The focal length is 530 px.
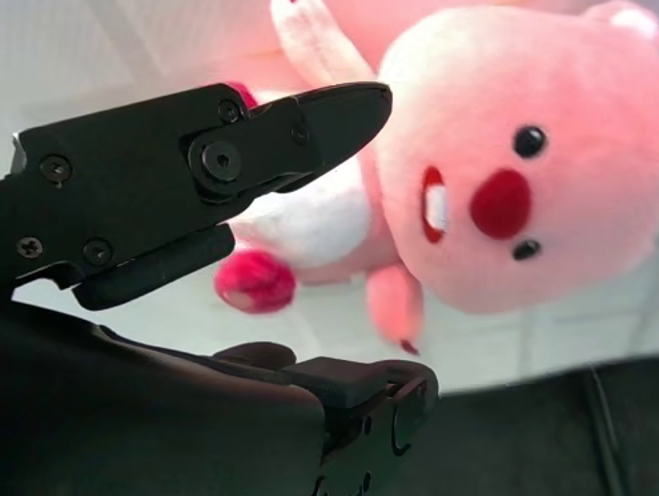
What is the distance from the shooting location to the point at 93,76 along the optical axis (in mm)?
233

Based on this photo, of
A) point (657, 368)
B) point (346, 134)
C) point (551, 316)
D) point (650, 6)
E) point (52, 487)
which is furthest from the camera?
point (657, 368)

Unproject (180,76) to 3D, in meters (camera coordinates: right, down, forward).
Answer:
(-0.065, -0.074, 0.234)

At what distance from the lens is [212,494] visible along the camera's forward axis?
0.228ft

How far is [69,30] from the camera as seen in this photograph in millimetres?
217

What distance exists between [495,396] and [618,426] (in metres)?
0.179

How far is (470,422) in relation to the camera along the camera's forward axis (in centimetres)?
81.4

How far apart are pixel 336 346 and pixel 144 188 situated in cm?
35.7

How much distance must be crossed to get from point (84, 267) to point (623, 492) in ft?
2.653

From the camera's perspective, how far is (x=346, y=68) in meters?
0.228

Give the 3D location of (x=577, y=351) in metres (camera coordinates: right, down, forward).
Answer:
(0.212, 0.088, 0.440)

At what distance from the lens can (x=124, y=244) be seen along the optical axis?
0.250 feet

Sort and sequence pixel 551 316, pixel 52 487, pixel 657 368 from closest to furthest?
pixel 52 487 → pixel 551 316 → pixel 657 368

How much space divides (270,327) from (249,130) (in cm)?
32.0

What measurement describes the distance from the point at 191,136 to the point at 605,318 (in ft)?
1.306

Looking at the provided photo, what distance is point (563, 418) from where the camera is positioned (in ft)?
2.583

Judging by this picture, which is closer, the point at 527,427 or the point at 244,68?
the point at 244,68

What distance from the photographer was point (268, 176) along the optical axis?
0.094m

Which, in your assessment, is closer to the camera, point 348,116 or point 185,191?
point 185,191

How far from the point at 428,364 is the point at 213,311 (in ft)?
0.626

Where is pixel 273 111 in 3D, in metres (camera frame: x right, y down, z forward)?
(-0.010, -0.024, 0.094)

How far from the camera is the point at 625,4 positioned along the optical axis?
20.6cm

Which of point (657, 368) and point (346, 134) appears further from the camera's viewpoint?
point (657, 368)
